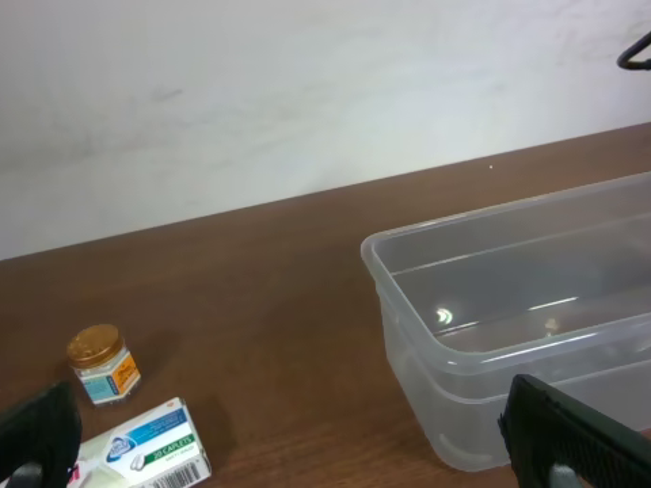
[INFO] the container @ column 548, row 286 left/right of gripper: Right.
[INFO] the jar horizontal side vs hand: Left.
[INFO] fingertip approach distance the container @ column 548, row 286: 22.6 cm.
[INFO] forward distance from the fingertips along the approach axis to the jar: 17.5 cm.
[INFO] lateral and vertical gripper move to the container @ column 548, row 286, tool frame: Right by 19.9 cm, down by 10.9 cm.
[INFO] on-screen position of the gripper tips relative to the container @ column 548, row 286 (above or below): Below.
